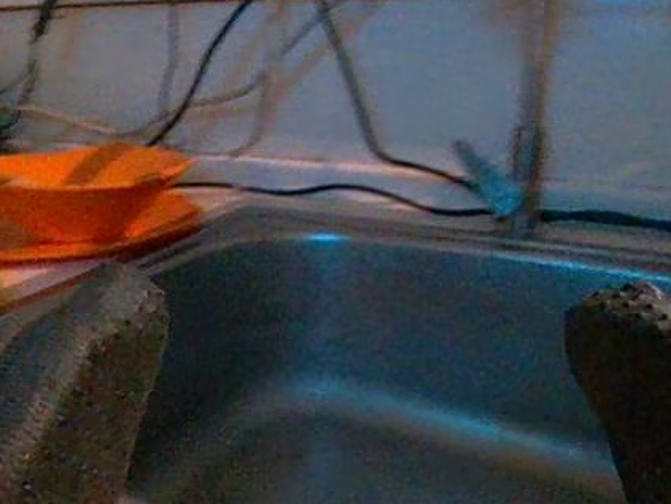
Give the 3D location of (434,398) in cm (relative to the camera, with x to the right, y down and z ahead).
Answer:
(8.7, 12.8, 55.6)

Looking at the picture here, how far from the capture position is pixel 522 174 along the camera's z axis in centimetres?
52.8

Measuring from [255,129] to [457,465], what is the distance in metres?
0.387

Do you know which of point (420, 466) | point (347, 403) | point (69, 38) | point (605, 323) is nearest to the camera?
point (605, 323)

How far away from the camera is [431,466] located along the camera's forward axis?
522mm

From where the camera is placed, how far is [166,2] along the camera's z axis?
2.166ft

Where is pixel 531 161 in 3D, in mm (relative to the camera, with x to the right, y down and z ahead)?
(161, -74, 523)

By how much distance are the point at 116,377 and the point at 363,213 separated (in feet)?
1.729

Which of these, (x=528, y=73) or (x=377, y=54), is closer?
(x=528, y=73)

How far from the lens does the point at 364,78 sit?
0.594 meters

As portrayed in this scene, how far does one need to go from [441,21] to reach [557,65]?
104 millimetres

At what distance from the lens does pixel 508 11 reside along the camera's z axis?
1.707ft

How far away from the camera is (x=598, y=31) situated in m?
0.503

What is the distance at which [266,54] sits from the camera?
630mm

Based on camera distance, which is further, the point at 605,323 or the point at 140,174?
the point at 140,174

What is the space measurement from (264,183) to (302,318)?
0.178m

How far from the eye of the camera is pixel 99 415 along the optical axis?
0.074 m

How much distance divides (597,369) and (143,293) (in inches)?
2.66

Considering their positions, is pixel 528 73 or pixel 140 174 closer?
pixel 528 73

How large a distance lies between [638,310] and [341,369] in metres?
0.508

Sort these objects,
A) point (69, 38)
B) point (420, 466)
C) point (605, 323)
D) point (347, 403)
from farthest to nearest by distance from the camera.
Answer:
point (69, 38) → point (347, 403) → point (420, 466) → point (605, 323)

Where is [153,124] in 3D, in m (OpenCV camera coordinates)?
(-0.205, -0.144, 0.716)

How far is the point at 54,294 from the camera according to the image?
0.424m
